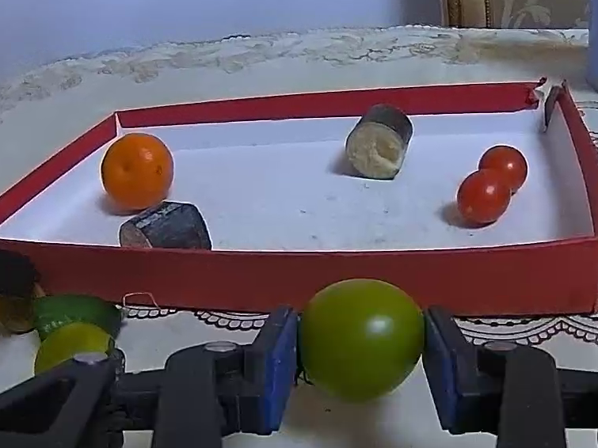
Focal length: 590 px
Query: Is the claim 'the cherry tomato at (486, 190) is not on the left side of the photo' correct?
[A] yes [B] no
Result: [A]
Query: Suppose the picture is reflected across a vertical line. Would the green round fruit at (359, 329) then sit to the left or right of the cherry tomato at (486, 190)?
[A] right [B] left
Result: [A]
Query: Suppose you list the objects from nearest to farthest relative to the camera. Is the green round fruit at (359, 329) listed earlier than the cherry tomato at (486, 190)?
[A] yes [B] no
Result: [A]
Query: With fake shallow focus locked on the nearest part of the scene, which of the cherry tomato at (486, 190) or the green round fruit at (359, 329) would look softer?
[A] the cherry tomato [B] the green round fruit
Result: [A]
